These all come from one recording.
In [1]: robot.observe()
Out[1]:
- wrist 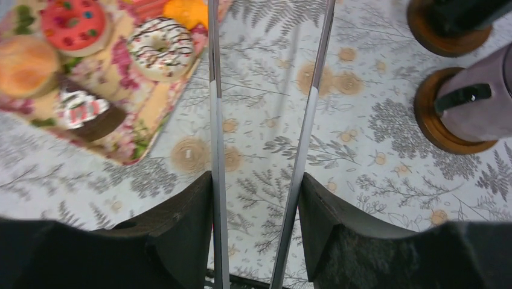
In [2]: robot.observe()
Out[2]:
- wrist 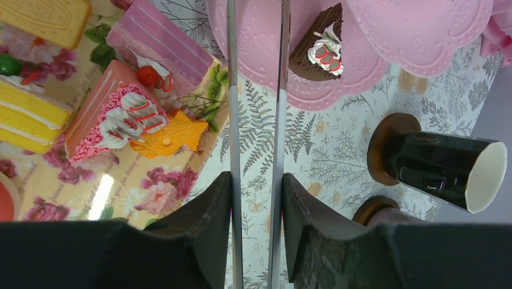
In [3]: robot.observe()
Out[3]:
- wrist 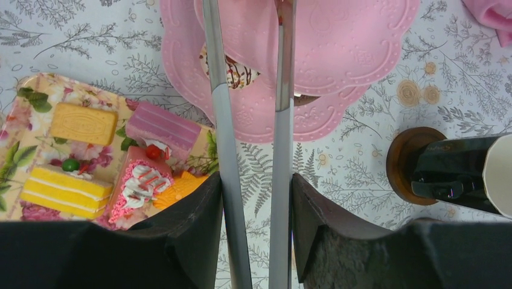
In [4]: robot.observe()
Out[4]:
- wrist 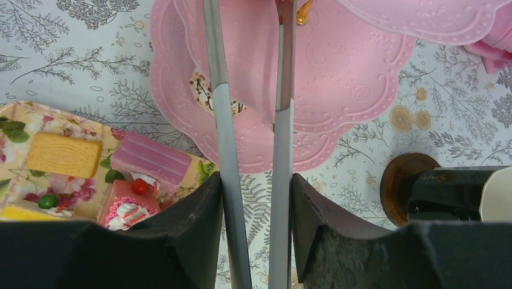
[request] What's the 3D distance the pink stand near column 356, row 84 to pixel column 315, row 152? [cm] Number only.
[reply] 10.8
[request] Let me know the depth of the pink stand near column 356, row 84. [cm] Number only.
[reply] 21.9
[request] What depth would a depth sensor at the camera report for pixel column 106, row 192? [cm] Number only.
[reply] 25.6
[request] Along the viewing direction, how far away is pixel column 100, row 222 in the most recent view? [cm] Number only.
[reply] 23.1
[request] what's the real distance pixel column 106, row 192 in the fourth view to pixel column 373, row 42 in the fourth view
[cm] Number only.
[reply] 28.9
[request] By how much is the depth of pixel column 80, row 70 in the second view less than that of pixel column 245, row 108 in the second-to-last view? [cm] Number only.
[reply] 12.1
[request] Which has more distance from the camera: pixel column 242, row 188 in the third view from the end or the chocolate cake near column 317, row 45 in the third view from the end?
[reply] pixel column 242, row 188 in the third view from the end
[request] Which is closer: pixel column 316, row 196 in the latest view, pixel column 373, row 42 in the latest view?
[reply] pixel column 316, row 196 in the latest view
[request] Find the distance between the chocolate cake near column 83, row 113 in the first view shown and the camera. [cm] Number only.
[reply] 24.8
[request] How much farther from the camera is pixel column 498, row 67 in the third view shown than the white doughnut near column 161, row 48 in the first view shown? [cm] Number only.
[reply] 13.6
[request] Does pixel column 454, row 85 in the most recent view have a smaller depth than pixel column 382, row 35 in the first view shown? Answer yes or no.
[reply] no
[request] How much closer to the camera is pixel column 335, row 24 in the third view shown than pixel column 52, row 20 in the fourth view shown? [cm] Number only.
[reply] 3.4
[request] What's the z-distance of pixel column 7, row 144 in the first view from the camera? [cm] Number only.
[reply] 27.6
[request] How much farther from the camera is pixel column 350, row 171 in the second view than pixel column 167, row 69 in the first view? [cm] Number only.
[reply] 8.5
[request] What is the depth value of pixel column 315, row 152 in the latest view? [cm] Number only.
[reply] 30.8
